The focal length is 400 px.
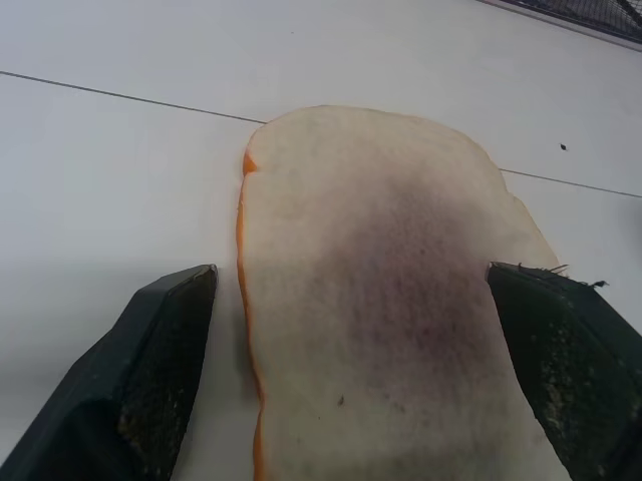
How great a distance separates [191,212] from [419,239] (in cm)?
6.3

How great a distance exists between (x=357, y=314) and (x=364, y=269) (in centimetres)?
1.2

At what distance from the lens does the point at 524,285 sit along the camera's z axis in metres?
0.08

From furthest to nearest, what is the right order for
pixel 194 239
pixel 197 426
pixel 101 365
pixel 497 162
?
pixel 497 162
pixel 194 239
pixel 197 426
pixel 101 365

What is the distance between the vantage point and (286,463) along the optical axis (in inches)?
2.97

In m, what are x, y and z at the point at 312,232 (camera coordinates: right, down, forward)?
(-0.002, -0.003, 0.103)

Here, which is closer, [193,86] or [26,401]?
[26,401]

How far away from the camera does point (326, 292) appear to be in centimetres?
9.5

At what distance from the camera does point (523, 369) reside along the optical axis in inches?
3.28

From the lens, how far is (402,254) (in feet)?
0.35

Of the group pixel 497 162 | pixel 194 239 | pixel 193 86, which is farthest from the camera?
pixel 497 162

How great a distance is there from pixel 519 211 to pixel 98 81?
0.14 meters

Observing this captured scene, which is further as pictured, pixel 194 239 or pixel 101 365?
pixel 194 239

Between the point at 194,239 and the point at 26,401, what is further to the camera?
the point at 194,239

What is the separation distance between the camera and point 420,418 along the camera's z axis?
8.7 centimetres

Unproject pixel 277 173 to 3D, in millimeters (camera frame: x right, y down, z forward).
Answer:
(-12, -20, 112)

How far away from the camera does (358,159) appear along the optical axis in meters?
0.12

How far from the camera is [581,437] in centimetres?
6.7

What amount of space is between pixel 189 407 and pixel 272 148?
0.07 metres

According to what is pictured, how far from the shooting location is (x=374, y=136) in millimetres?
131

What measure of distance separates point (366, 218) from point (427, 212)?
21 millimetres

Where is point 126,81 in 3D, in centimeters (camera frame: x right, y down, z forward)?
(-6.2, -5.2, 12.6)
